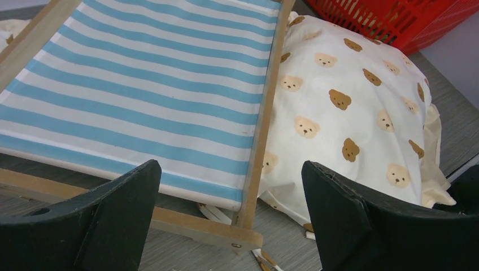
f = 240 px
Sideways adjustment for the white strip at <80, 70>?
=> Left 234 millimetres.
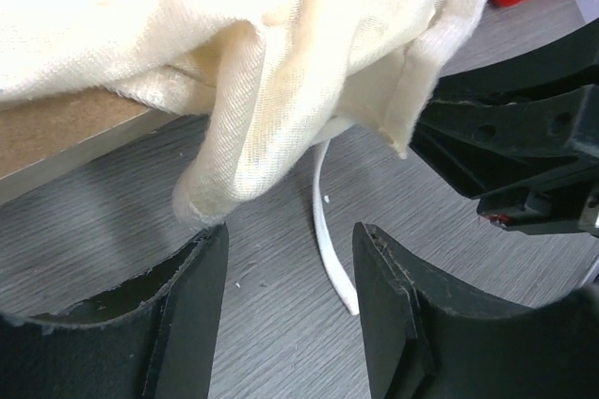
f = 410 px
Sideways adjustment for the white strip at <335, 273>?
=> Right 23 millimetres.
